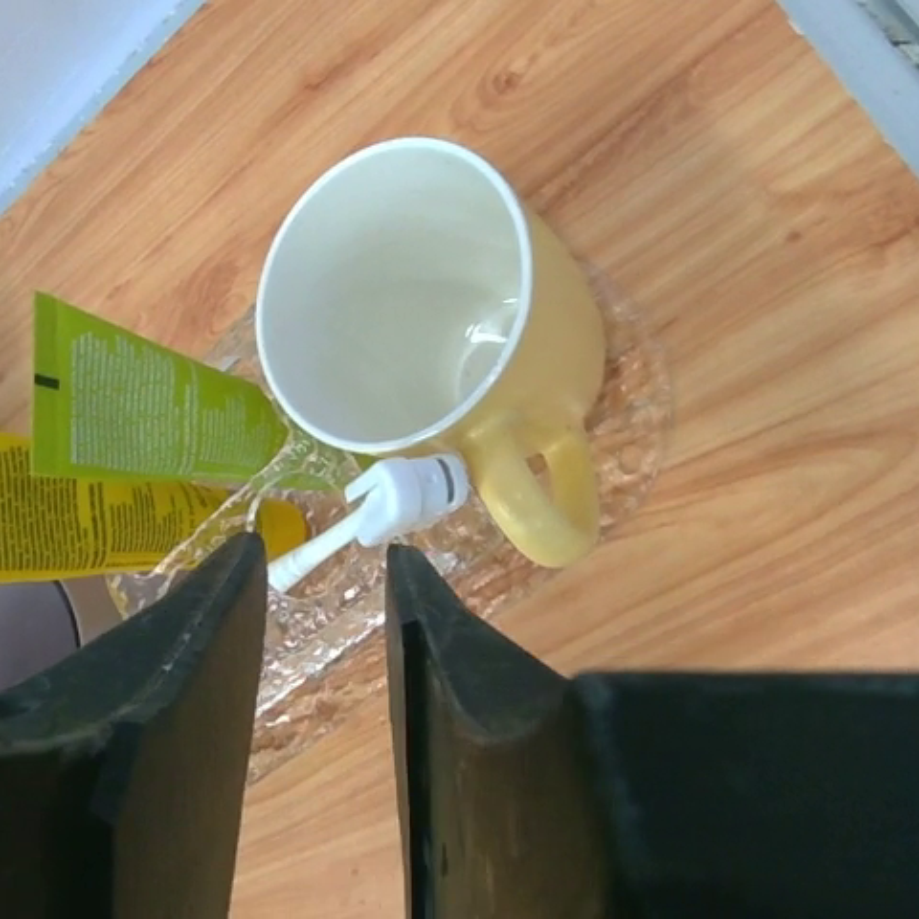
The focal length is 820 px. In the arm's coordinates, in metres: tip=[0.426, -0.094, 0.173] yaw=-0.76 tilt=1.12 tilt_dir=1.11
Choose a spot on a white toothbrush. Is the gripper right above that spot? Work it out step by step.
White toothbrush: at (380, 502)
Spot straight below the gripper: (579, 568)
Offset right in the image ≈ -0.012 m
Offset up in the image ≈ 0.013 m
Image right, in the arm's axes = (cos(yaw), sin(yaw)) = (cos(-0.76), sin(-0.76)) = (0.725, -0.689)
Image up, in the arm's axes = (-sin(yaw), cos(yaw)) = (0.689, 0.725)
Move = offset right × image right + offset up × image up = -0.012 × (0.725, -0.689) + 0.013 × (0.689, 0.725) = (0.000, 0.018) m
Target = tip + move = (0.426, -0.094) + (0.000, 0.018) = (0.426, -0.076) m
Length of the move = √(0.000² + 0.018²) = 0.018 m
Lined up (within 0.02 m)? 0.018 < 0.02, so yes
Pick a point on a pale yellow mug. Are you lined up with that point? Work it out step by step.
Pale yellow mug: at (424, 324)
Spot straight below the gripper: (579, 568)
Offset right in the image ≈ -0.039 m
Offset up in the image ≈ 0.083 m
Image right, in the arm's axes = (cos(yaw), sin(yaw)) = (cos(-0.76), sin(-0.76)) = (0.725, -0.689)
Image up, in the arm's axes = (-sin(yaw), cos(yaw)) = (0.689, 0.725)
Move = offset right × image right + offset up × image up = -0.039 × (0.725, -0.689) + 0.083 × (0.689, 0.725) = (0.029, 0.087) m
Target = tip + move = (0.426, -0.094) + (0.029, 0.087) = (0.455, -0.007) m
Length of the move = √(0.029² + 0.087²) = 0.092 m
Lined up (within 0.02 m)? 0.092 ≥ 0.02, so no
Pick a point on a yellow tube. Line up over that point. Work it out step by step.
Yellow tube: at (69, 517)
Spot straight below the gripper: (579, 568)
Offset right in the image ≈ -0.111 m
Offset up in the image ≈ 0.013 m
Image right, in the arm's axes = (cos(yaw), sin(yaw)) = (cos(-0.76), sin(-0.76)) = (0.725, -0.689)
Image up, in the arm's axes = (-sin(yaw), cos(yaw)) = (0.689, 0.725)
Move = offset right × image right + offset up × image up = -0.111 × (0.725, -0.689) + 0.013 × (0.689, 0.725) = (-0.072, 0.086) m
Target = tip + move = (0.426, -0.094) + (-0.072, 0.086) = (0.354, -0.008) m
Length of the move = √((-0.072)² + 0.086²) = 0.112 m
Lined up before moving (within 0.02 m)? 0.112 ≥ 0.02, so no
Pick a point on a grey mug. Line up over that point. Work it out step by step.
Grey mug: at (2, 642)
Spot straight below the gripper: (579, 568)
Offset right in the image ≈ -0.209 m
Offset up in the image ≈ -0.028 m
Image right, in the arm's axes = (cos(yaw), sin(yaw)) = (cos(-0.76), sin(-0.76)) = (0.725, -0.689)
Image up, in the arm's axes = (-sin(yaw), cos(yaw)) = (0.689, 0.725)
Move = offset right × image right + offset up × image up = -0.209 × (0.725, -0.689) + (-0.028) × (0.689, 0.725) = (-0.171, 0.124) m
Target = tip + move = (0.426, -0.094) + (-0.171, 0.124) = (0.255, 0.030) m
Length of the move = √((-0.171)² + 0.124²) = 0.211 m
Lined up before moving (within 0.02 m)? 0.211 ≥ 0.02, so no
